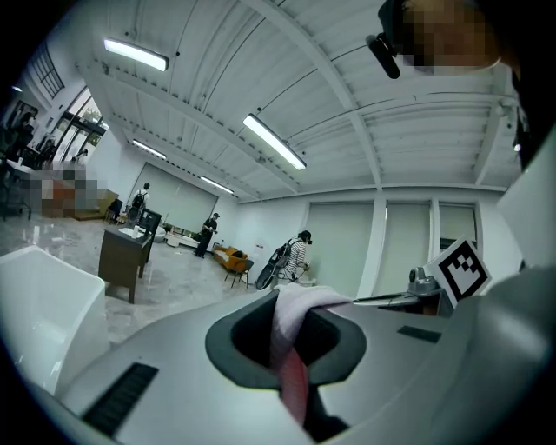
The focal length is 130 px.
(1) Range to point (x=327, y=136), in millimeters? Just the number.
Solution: 1668
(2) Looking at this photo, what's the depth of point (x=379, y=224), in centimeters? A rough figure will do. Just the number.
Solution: 195
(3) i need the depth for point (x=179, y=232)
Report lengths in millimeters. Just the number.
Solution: 4145
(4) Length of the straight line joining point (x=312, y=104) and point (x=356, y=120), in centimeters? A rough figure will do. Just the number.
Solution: 57
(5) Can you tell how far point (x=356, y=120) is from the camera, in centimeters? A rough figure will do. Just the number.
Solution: 111
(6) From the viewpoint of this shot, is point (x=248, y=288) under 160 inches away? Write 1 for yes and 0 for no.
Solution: 1
